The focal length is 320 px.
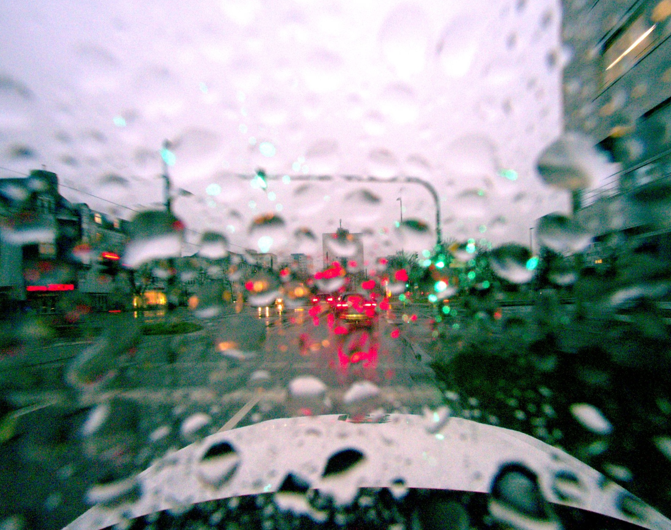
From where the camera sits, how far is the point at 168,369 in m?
6.87

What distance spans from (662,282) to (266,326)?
1688 inches

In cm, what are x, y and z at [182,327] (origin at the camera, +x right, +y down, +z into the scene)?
(-685, 284, 1497)

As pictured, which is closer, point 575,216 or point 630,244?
point 630,244

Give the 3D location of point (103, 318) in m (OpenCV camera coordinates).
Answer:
(-12.67, 2.98, 18.51)

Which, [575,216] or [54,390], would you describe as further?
[575,216]

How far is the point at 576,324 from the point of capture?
10.6 metres

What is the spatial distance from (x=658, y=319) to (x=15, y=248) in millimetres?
62119

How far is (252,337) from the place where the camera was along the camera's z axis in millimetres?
45788

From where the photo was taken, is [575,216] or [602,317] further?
[575,216]

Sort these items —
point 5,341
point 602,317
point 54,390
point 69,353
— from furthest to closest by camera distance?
point 602,317 → point 69,353 → point 54,390 → point 5,341

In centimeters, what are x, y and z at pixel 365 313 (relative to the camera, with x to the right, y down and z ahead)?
(124, 193, 1268)

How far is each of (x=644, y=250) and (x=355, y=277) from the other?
33.7 feet

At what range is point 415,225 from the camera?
1073 cm

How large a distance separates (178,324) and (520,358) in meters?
14.7

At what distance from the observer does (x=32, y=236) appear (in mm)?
46619

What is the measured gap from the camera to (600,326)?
31.7 feet

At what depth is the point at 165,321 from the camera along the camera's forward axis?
56.7ft

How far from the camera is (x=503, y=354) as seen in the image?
6292 mm

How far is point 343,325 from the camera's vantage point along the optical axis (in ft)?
41.3

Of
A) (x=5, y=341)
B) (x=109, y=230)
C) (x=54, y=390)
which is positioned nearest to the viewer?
(x=5, y=341)

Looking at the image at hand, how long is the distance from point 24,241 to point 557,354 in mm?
60593

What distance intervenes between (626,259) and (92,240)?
64832mm
